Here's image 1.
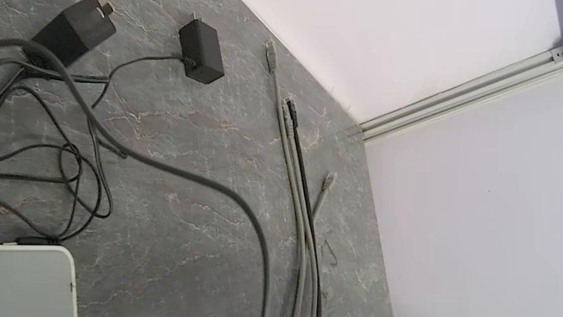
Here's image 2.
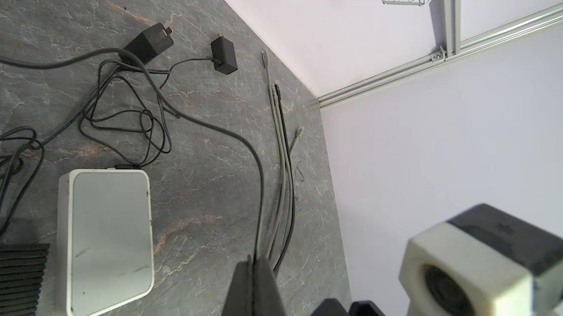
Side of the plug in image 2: left.
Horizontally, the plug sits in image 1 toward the left.
